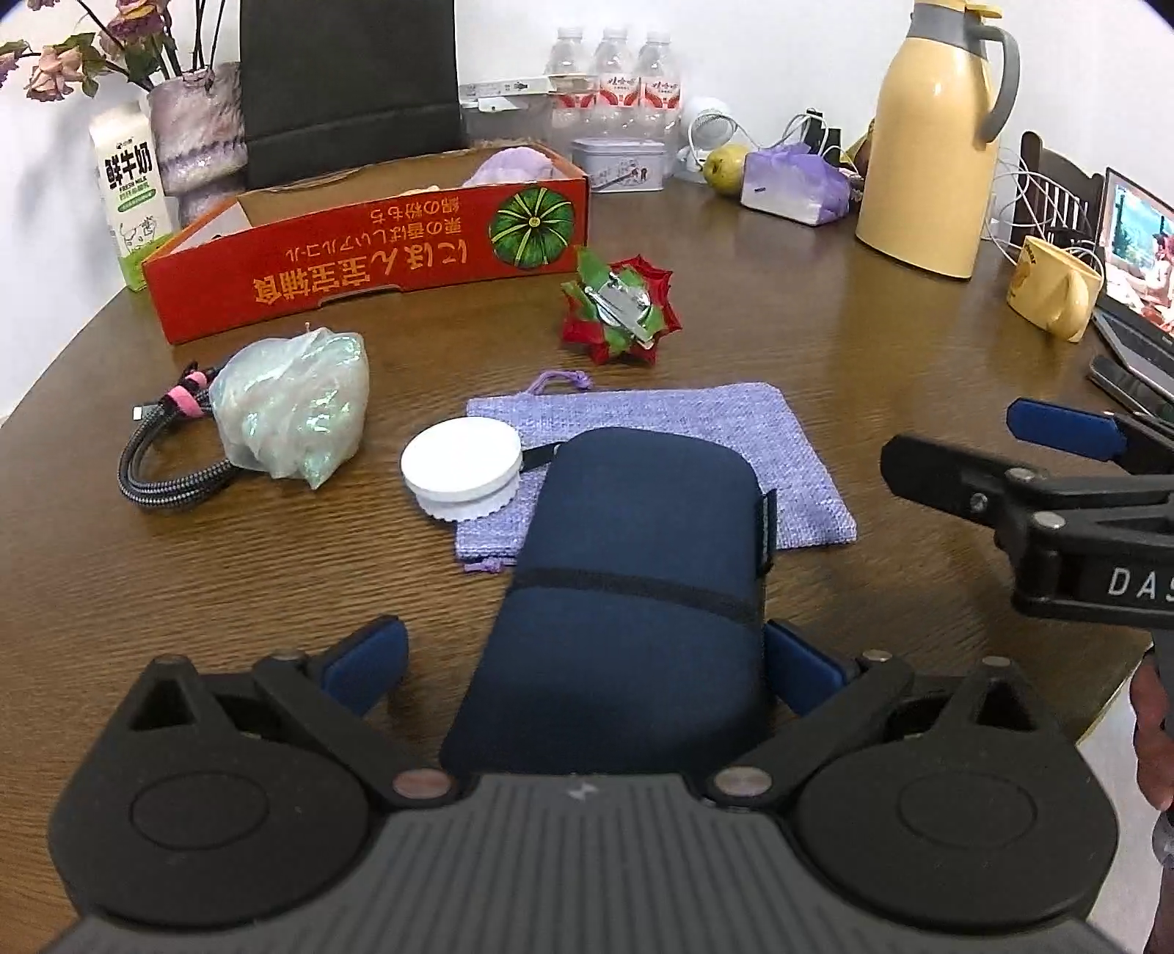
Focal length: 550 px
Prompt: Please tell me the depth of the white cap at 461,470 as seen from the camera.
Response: Looks like 17.8 cm.

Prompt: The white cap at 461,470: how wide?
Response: 4.0 cm

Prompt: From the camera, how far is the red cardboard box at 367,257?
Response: 32.5 cm from the camera.

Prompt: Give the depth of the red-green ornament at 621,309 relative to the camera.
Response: Roughly 26.1 cm.

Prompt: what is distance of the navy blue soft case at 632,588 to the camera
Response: Maybe 14.1 cm.

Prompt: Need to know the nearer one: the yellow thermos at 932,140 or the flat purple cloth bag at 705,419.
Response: The nearer one is the flat purple cloth bag.

